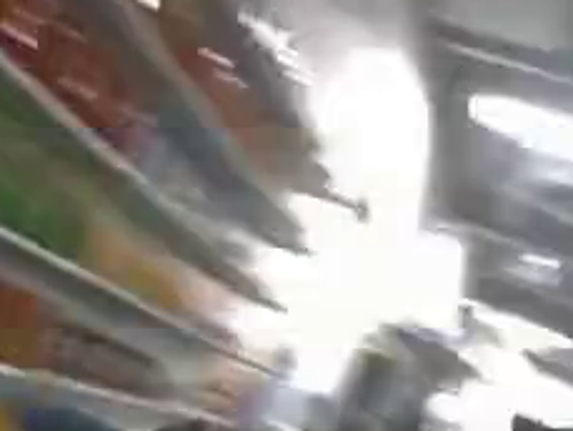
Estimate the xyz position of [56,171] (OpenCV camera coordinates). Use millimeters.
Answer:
(-636, -119, 2339)

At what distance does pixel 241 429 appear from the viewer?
16.319 feet

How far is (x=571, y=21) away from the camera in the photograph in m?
6.169

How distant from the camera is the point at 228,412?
4.746 meters

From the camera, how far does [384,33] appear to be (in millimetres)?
5795

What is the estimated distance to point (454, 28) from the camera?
709.5 centimetres

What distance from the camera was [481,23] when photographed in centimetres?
683.5

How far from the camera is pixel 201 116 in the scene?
8.900 ft

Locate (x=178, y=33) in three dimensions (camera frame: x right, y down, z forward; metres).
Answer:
(-0.324, -0.548, 2.558)

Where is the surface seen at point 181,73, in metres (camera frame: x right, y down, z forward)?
(-0.306, -0.413, 2.472)

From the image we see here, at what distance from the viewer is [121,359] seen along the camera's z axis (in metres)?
3.275

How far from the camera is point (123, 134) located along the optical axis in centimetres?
267.5
